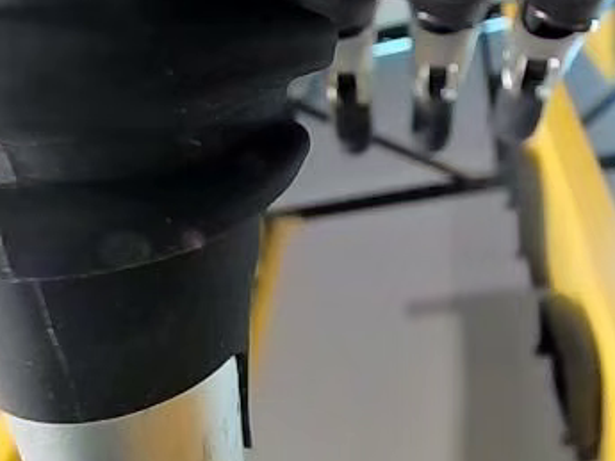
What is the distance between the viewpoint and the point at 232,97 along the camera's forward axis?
0.066 m

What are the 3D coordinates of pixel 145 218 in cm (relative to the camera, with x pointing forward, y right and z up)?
(6.9, -2.0, 0.2)

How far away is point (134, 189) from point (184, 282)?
1.8 cm

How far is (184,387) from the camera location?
0.304ft

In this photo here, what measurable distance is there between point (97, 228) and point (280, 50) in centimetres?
3.1

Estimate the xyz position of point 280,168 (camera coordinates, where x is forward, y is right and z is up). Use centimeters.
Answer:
(7.8, -0.4, 0.9)

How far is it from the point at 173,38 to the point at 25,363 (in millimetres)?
54

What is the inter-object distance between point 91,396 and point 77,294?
0.020 meters

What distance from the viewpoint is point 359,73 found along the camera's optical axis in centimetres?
15.8

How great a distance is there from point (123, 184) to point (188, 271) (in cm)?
1.8

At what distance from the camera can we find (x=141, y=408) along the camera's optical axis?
0.092 metres

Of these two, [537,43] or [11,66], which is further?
[537,43]

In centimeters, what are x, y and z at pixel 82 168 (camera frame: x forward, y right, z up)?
(6.5, -2.6, 0.7)

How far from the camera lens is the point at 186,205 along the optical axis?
7.1 cm

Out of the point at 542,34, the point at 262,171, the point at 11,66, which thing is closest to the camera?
the point at 11,66

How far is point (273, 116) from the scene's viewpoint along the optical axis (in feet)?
0.247

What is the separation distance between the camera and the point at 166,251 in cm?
7.1

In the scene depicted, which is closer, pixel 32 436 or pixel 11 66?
pixel 11 66

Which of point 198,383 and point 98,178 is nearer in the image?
point 98,178

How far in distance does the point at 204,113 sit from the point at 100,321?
0.116ft

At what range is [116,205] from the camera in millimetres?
68

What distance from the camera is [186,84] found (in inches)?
2.39

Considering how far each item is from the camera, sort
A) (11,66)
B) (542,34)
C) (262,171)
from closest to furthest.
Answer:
(11,66) → (262,171) → (542,34)
